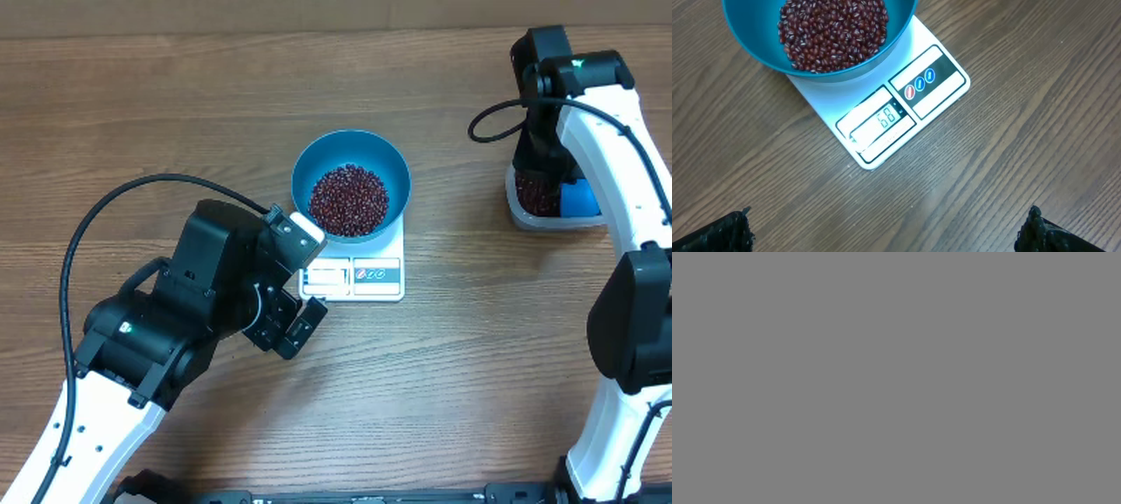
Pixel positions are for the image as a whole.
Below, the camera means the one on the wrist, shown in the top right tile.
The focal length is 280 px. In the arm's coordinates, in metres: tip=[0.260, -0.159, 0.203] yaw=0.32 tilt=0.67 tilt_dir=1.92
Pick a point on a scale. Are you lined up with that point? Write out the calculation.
Scale: pixel (905, 101)
Where the gripper would land if lowered vertically: (892, 201)
Error right in the picture ≈ 0.013 m
Error up in the picture ≈ 0.104 m
Picture right, in the arm's axes = (cos(yaw), sin(yaw)) = (cos(0.32), sin(0.32)) = (0.949, 0.315)
Picture up, in the arm's axes = (-sin(yaw), cos(yaw)) = (-0.315, 0.949)
Move = error right * picture right + error up * picture up = 0.013 * (0.949, 0.315) + 0.104 * (-0.315, 0.949) = (-0.020, 0.103) m
Goal = tip + move = (0.260, -0.159) + (-0.020, 0.103) = (0.240, -0.056) m
Distance to move = sqrt((-0.020)^2 + 0.103^2) = 0.105 m
Lined up (within 0.02 m)? 0.105 >= 0.02, so no
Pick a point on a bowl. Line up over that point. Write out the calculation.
Bowl: pixel (750, 32)
Where the gripper would land if lowered vertically: (892, 201)
Error right in the picture ≈ -0.129 m
Error up in the picture ≈ 0.149 m
Picture right, in the arm's axes = (cos(yaw), sin(yaw)) = (cos(0.32), sin(0.32)) = (0.949, 0.315)
Picture up, in the arm's axes = (-sin(yaw), cos(yaw)) = (-0.315, 0.949)
Move = error right * picture right + error up * picture up = -0.129 * (0.949, 0.315) + 0.149 * (-0.315, 0.949) = (-0.169, 0.101) m
Goal = tip + move = (0.260, -0.159) + (-0.169, 0.101) = (0.091, -0.058) m
Distance to move = sqrt((-0.169)^2 + 0.101^2) = 0.197 m
Lined up before moving (within 0.02 m)? 0.197 >= 0.02, so no
